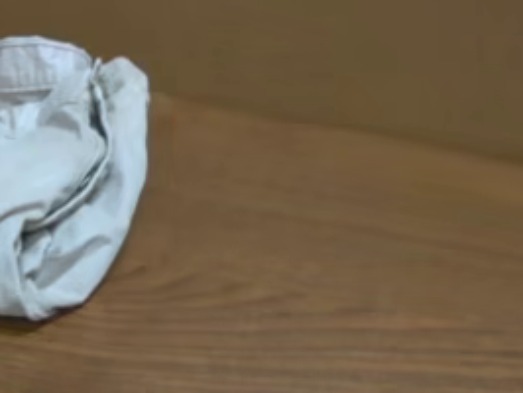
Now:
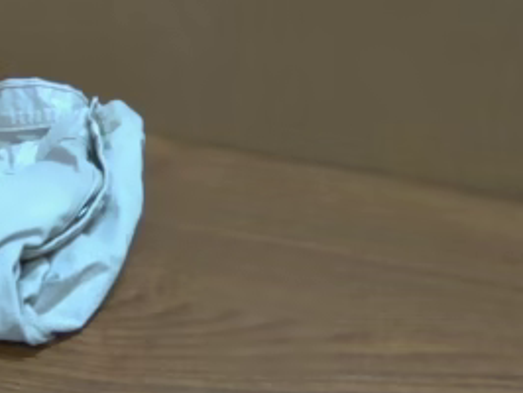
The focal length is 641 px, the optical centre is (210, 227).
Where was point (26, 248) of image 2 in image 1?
[27, 222]
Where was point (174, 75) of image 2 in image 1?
[180, 30]
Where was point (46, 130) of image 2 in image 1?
[47, 92]
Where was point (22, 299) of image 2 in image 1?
[23, 275]
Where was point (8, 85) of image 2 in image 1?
[9, 44]
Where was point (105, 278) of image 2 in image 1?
[107, 251]
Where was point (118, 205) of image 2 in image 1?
[122, 172]
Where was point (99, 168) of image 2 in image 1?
[102, 134]
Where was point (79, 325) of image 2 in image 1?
[81, 299]
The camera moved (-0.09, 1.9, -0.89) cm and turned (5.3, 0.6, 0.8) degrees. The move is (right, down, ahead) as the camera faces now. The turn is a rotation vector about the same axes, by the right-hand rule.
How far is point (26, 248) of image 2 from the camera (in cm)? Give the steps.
Same point in image 1: (27, 222)
Lens distortion: small
Without the rotation = (27, 222) rotated by (-5.3, -0.6, -0.8) degrees = (19, 284)
Disparity in y = 284 - 248 = 36 px
Pixels from centre = 284 - 227 = 57 px
Depth = (focal length * move down - pixels from centre * move ahead) / disparity = (641 * 1.9 - 57 * (-0.89)) / 36 = (1217.9 - (-50.73)) / 36 = 1268.63 / 36 = 35.2 cm
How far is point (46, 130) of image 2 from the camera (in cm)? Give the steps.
Same point in image 1: (47, 92)
Lens distortion: small
Without the rotation = (47, 92) rotated by (-5.3, -0.6, -0.8) degrees = (41, 155)
Disparity in y = 155 - 130 = 25 px
Pixels from centre = 155 - 227 = -72 px
Depth = (focal length * move down - pixels from centre * move ahead) / disparity = (641 * 1.9 - (-72) * (-0.89)) / 25 = (1217.9 - 64.08) / 25 = 1153.82 / 25 = 46.2 cm
